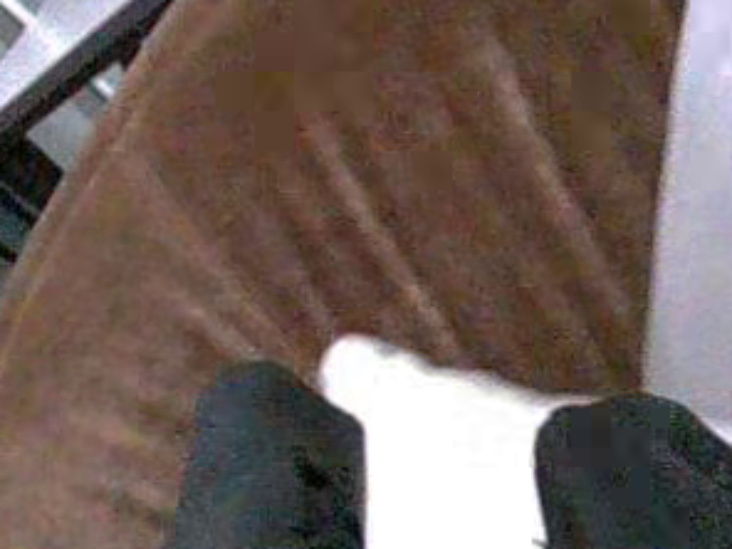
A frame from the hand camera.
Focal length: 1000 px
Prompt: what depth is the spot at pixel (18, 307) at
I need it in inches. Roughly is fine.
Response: The z-distance from the camera to the spot at pixel (18, 307) is 23 inches.

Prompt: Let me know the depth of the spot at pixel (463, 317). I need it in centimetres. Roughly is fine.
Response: The spot at pixel (463, 317) appears at a camera distance of 51 centimetres.

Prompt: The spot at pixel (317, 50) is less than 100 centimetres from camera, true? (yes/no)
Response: Yes

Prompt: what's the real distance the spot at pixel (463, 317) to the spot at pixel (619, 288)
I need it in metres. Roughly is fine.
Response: The 3D distance between the spot at pixel (463, 317) and the spot at pixel (619, 288) comes to 0.08 metres.

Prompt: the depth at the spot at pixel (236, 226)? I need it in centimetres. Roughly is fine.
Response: From where the picture was taken, the spot at pixel (236, 226) is about 55 centimetres away.

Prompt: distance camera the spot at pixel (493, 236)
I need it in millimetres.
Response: From the lens, the spot at pixel (493, 236) is about 482 millimetres away.

